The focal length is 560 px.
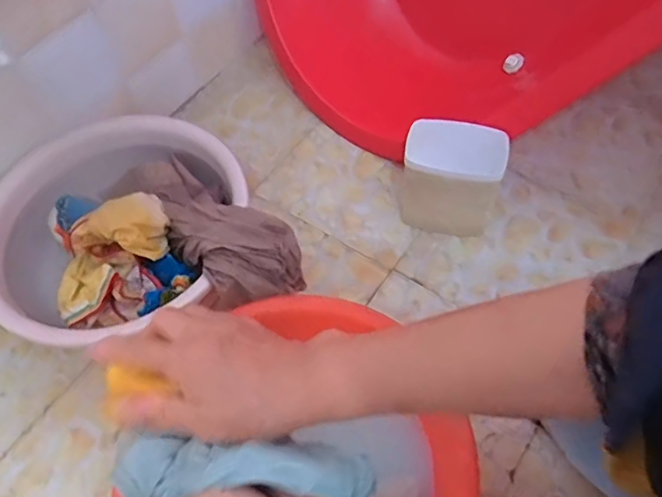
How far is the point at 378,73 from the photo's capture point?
1020 millimetres

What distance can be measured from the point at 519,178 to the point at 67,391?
815 mm

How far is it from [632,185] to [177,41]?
834mm

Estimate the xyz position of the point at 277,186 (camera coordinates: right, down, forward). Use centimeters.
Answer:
(-9.6, -11.1, 100.2)

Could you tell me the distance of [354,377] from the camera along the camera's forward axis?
343 mm

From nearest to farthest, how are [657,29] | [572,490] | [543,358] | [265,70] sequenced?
[543,358] → [572,490] → [657,29] → [265,70]

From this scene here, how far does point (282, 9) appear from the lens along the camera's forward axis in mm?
998

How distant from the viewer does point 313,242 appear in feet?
3.094

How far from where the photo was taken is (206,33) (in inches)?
40.81

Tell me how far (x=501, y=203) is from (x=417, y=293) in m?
0.225

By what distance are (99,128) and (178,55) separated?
0.229m

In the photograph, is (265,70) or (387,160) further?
(265,70)

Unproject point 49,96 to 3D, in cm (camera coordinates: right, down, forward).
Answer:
(-45.8, -24.6, 90.9)

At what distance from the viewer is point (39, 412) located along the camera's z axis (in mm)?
820

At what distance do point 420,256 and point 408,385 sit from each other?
1.964ft

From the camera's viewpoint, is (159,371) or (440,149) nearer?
(159,371)

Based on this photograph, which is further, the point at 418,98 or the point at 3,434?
the point at 418,98

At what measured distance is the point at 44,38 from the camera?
2.800 feet

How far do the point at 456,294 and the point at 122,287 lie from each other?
18.90 inches

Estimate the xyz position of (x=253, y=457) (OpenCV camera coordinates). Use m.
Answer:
(-0.046, 0.124, 0.331)

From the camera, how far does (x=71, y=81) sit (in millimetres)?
917

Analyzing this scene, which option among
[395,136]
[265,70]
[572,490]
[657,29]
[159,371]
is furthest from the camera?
[265,70]

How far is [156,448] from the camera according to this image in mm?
356
